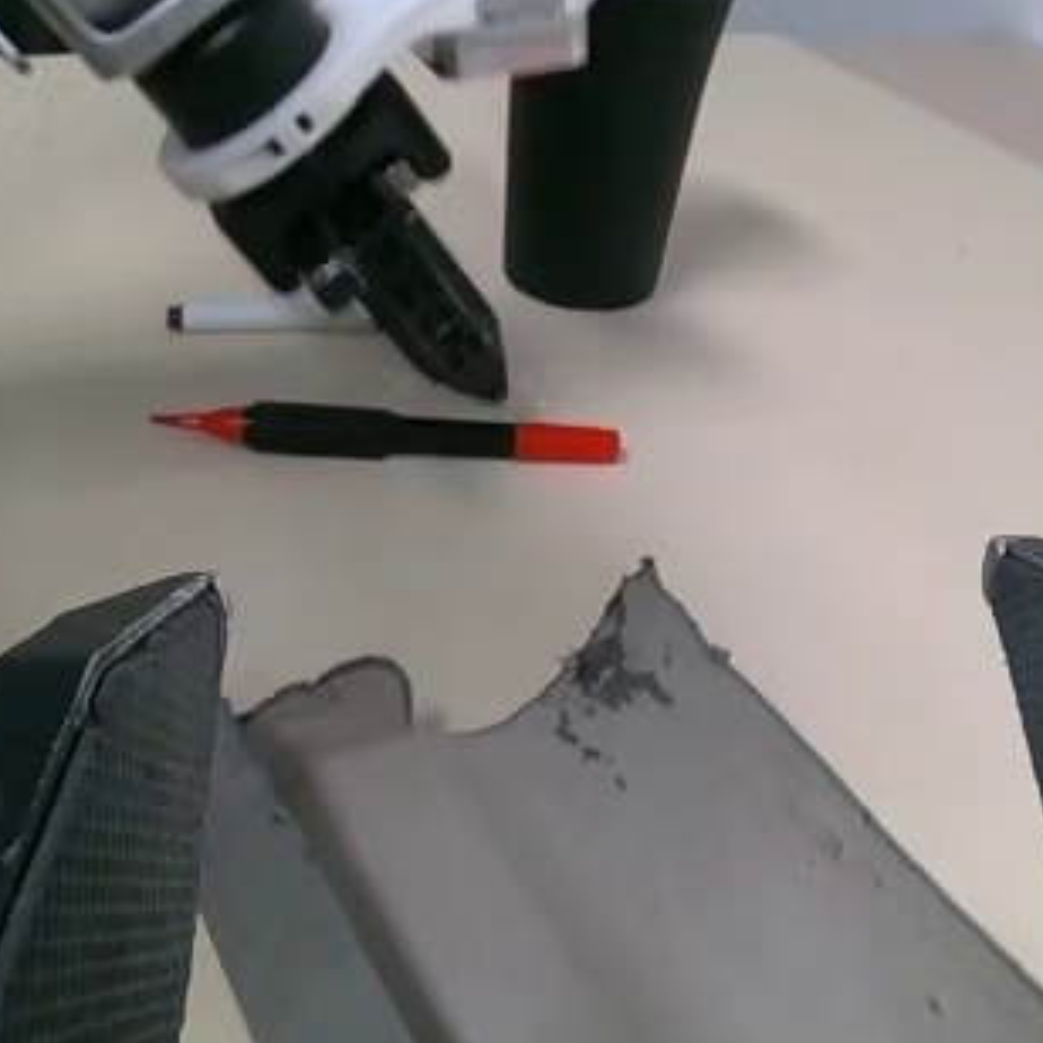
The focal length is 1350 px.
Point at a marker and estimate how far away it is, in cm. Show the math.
Position in the image: (391, 431)
Opposite edges: (153, 422), (620, 446)
Apparent size = √((620 − 153)² + (446 − 422)²) = 468 px
Physical size ≈ 14.1 cm
Depth = focal length × physical size ÷ apparent size = 1350 × 14.1 ÷ 468 = 40.7 cm
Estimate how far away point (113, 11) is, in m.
0.30
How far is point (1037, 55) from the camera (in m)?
0.90
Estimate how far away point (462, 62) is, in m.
0.35
